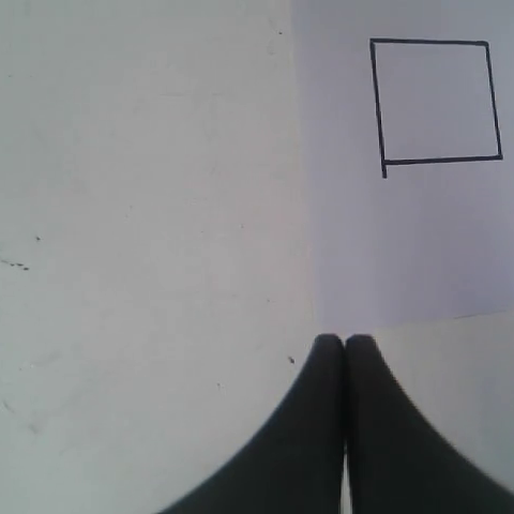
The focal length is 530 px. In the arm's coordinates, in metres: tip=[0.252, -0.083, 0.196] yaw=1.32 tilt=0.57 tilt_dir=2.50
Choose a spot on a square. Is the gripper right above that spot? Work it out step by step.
Square: at (436, 103)
Where the gripper would land: (262, 342)
Error right in the image ≈ 0.105 m
Error up in the image ≈ 0.147 m
Image right, in the arm's axes = (cos(yaw), sin(yaw)) = (cos(1.32), sin(1.32)) = (0.248, 0.969)
Image up, in the arm's axes = (-sin(yaw), cos(yaw)) = (-0.969, 0.248)
Move = error right × image right + error up × image up = 0.105 × (0.248, 0.969) + 0.147 × (-0.969, 0.248) = (-0.116, 0.138) m
Goal = tip + move = (0.252, -0.083) + (-0.116, 0.138) = (0.136, 0.055) m
Length of the move = √((-0.116)² + 0.138²) = 0.180 m
Lined up (within 0.02 m)? 0.180 ≥ 0.02, so no
